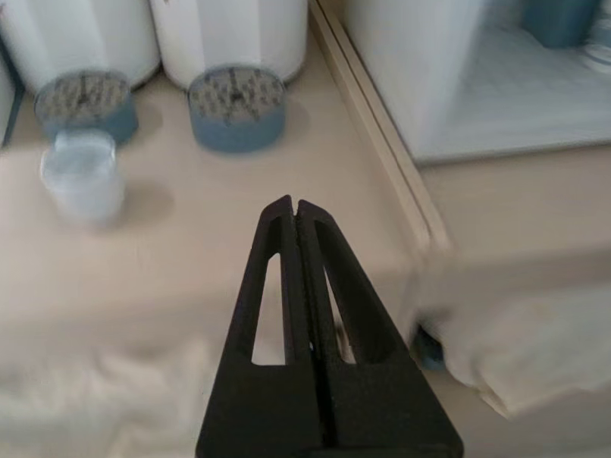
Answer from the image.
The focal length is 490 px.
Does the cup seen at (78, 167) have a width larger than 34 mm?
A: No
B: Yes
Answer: B
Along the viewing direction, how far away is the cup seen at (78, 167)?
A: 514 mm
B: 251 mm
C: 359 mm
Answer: A
